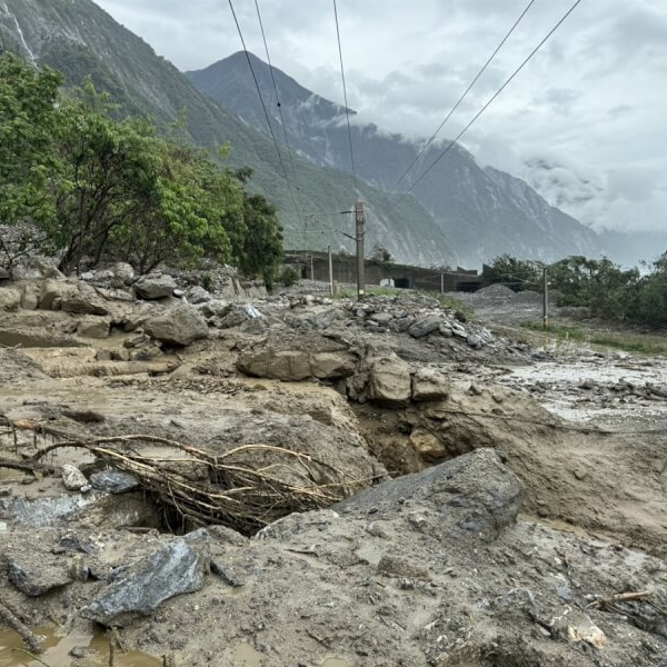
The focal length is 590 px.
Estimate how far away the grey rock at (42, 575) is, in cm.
241.4
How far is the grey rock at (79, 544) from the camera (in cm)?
273.0
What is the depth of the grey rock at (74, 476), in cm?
356.6
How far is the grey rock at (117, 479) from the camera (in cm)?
357.2
